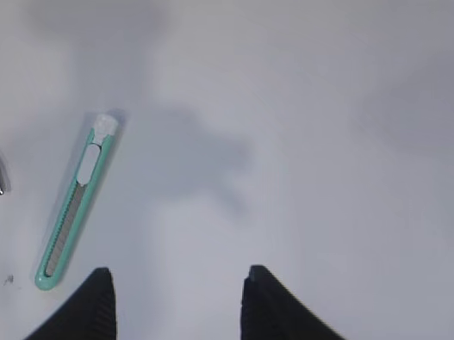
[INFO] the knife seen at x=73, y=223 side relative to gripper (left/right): left
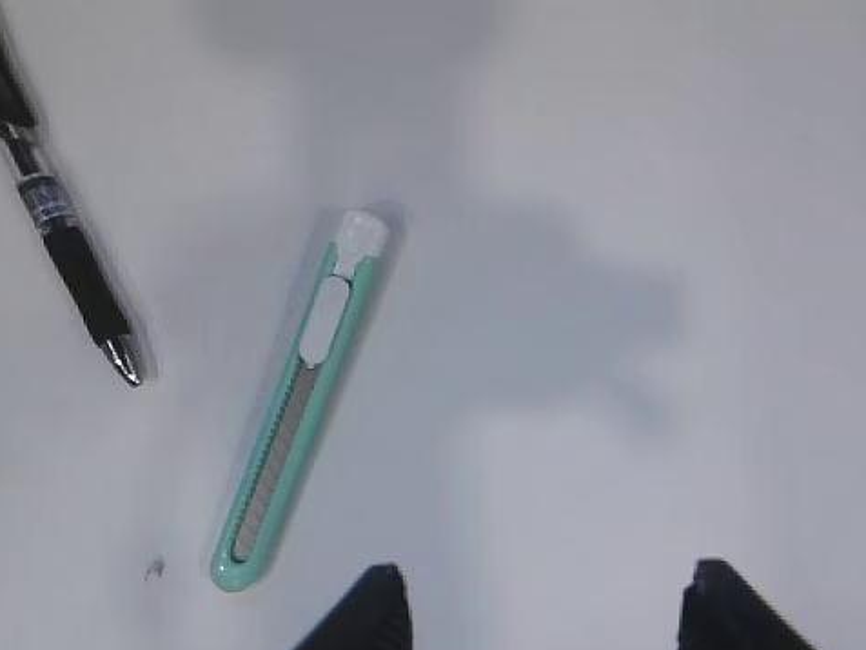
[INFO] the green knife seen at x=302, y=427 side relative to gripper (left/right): left
